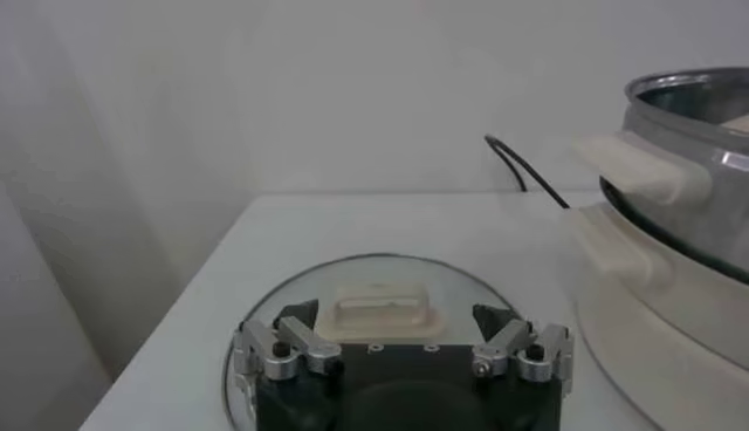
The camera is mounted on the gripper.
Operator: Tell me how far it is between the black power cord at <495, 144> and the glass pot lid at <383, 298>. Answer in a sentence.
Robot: A straight line from the black power cord at <495, 144> to the glass pot lid at <383, 298> would be 28.8 centimetres long.
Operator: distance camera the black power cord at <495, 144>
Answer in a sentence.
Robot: The depth of the black power cord at <495, 144> is 50.2 centimetres.
